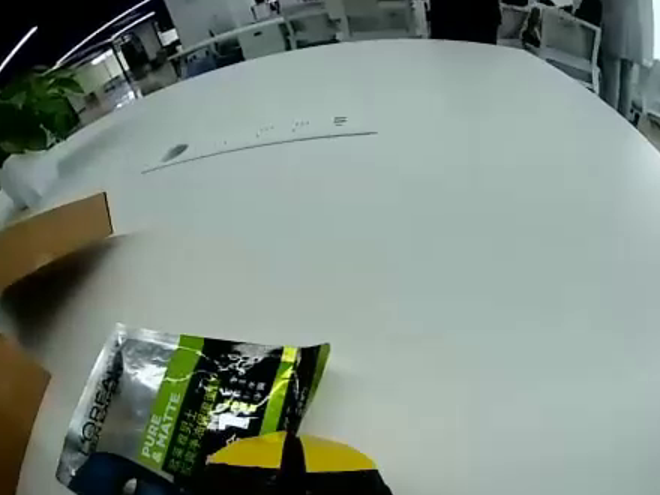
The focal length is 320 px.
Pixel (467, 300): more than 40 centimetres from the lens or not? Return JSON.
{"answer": false}
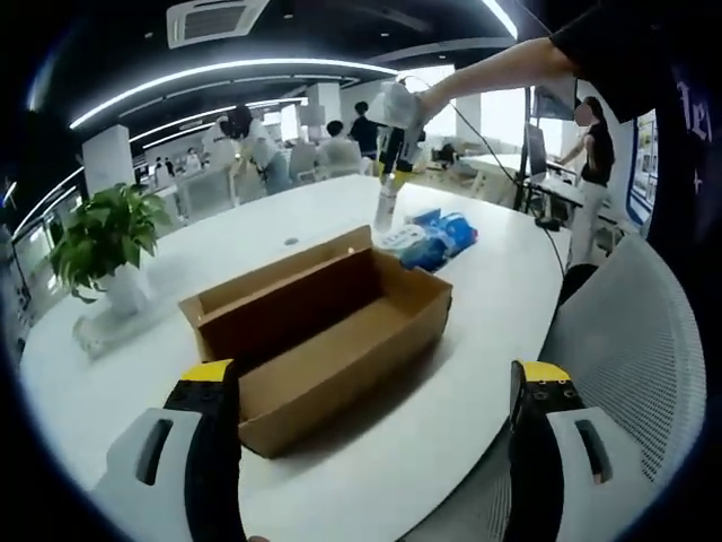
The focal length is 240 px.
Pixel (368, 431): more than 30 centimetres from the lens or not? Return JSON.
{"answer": false}
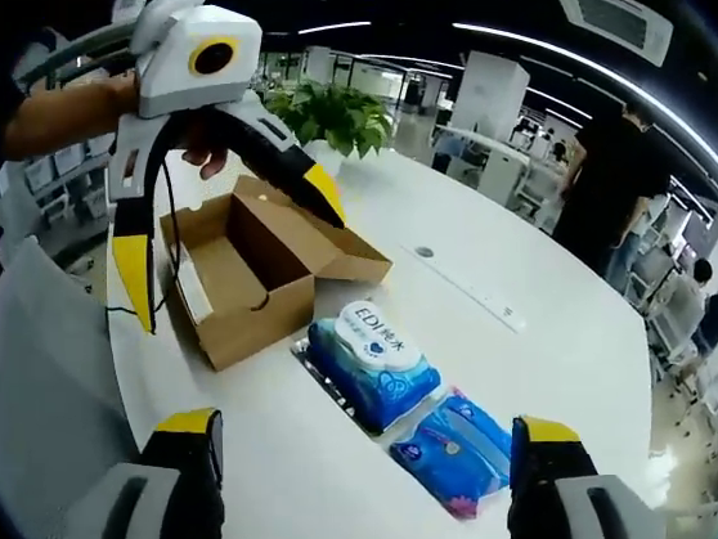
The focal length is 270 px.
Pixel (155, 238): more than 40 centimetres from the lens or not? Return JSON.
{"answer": true}
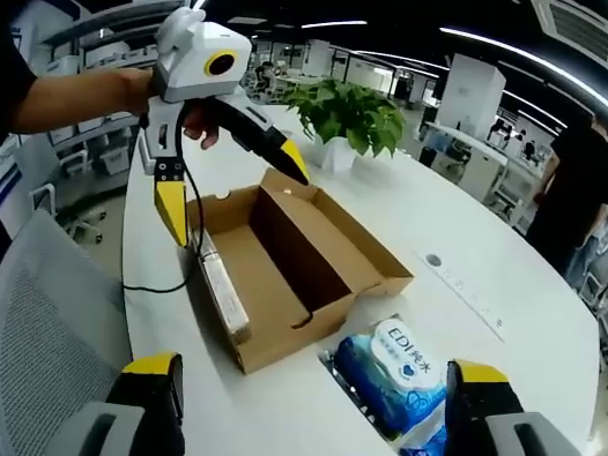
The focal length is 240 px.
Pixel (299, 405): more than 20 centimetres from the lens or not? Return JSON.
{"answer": true}
